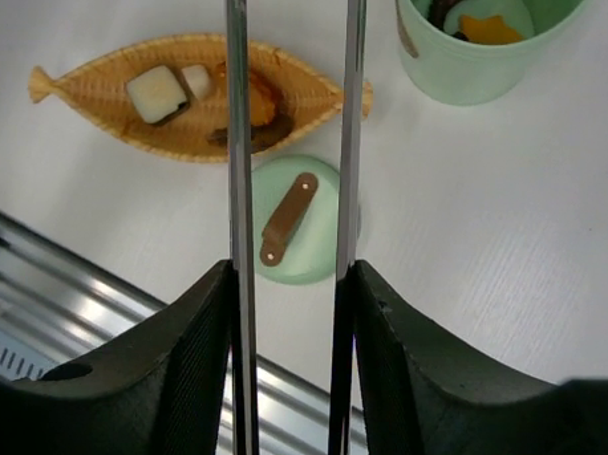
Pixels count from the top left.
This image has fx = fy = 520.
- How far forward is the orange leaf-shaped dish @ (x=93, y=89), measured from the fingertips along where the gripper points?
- About 27.8 cm
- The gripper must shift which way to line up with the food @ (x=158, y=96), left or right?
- Left
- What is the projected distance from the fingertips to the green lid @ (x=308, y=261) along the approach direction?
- About 14.6 cm
